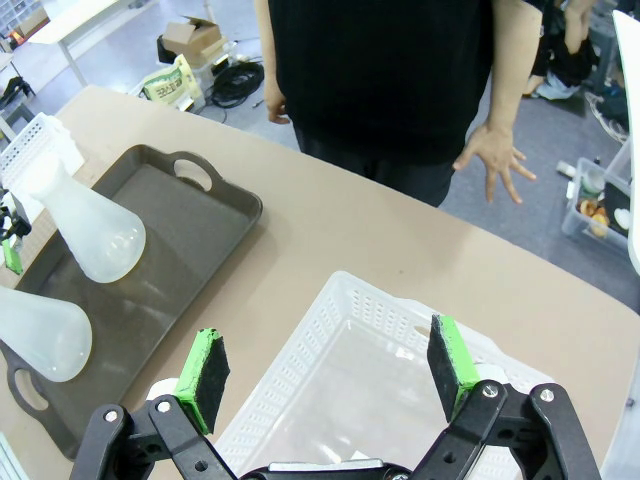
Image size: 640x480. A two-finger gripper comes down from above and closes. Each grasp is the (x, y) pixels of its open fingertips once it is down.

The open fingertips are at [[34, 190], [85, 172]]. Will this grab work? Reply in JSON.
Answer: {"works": true}

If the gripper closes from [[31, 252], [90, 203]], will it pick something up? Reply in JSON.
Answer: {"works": false, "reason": "misses"}

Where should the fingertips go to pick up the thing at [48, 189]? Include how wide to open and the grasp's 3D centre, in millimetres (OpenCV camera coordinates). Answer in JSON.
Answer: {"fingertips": [[37, 218], [81, 167]], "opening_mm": 72, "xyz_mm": [-275, -59, 308]}

